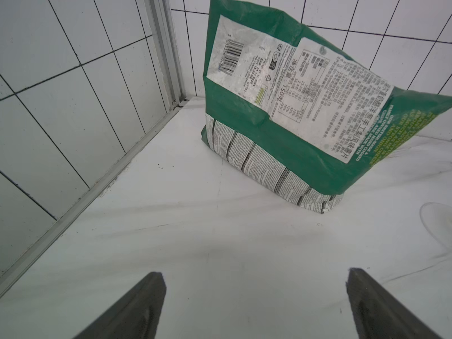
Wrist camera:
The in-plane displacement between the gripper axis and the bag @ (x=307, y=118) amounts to 57 millimeters right and 47 millimeters up.
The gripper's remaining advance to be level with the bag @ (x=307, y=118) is 120 millimeters.
